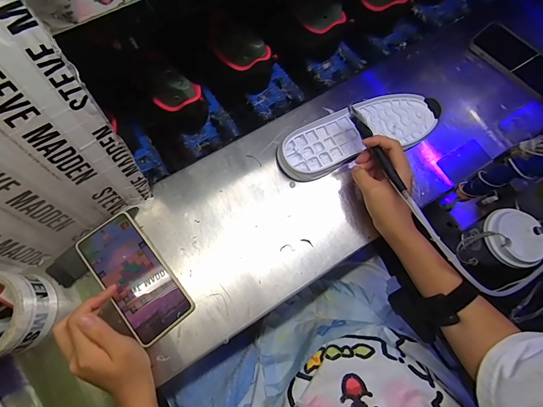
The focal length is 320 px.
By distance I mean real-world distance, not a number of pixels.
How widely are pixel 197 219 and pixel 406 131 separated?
35.8 cm

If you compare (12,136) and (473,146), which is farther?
(473,146)

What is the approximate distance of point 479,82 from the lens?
577mm

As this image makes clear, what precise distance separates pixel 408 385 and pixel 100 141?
456 mm

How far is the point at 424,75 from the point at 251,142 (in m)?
0.380

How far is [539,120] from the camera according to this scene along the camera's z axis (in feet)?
1.807

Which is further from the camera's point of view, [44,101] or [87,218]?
[87,218]

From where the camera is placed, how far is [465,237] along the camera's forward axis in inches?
22.36

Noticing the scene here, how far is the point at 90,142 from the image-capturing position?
31.4cm

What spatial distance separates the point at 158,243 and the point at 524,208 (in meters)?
0.616

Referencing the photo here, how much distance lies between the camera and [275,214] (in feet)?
1.561

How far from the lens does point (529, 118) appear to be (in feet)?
1.802

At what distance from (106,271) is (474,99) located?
66.0 centimetres

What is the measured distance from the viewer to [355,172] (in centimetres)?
46.3

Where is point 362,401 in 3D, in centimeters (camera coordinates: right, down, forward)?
(10.7, 23.7, 41.2)

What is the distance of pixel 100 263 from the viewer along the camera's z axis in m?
0.416

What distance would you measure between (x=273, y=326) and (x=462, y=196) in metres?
0.380

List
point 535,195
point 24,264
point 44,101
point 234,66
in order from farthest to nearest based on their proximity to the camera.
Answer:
point 535,195, point 234,66, point 24,264, point 44,101

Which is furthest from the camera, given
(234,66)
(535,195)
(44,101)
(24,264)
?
(535,195)

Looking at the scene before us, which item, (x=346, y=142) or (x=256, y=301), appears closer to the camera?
(x=256, y=301)

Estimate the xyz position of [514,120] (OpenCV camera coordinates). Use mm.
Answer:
(392, -137, 550)

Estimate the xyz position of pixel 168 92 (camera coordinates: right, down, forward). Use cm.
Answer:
(-15.7, -16.9, 46.6)

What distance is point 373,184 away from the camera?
1.456 feet
